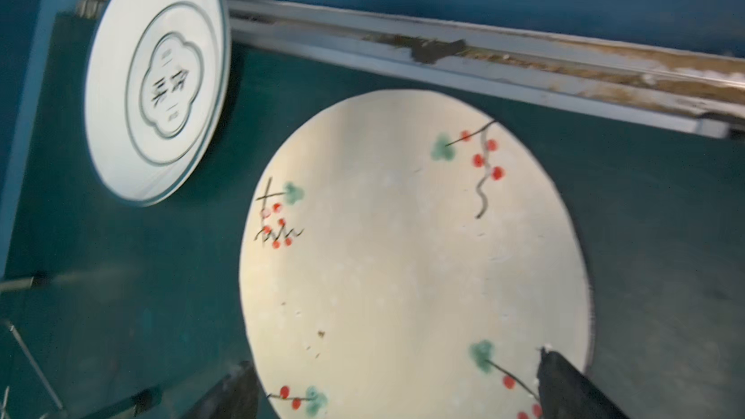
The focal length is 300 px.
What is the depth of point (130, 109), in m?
0.291
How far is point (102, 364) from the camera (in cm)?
29.8
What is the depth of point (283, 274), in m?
0.202
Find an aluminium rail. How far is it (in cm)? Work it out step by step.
Position in the image: (515, 71)
Edges: (518, 100), (529, 30)
Apparent size = sqrt((529 - 518)^2 + (100 - 30)^2) = 71 px
Physical size: about 3.7 cm
Distance = focal length * physical size / apparent size = 300 * 3.7 / 71 = 15.6 cm
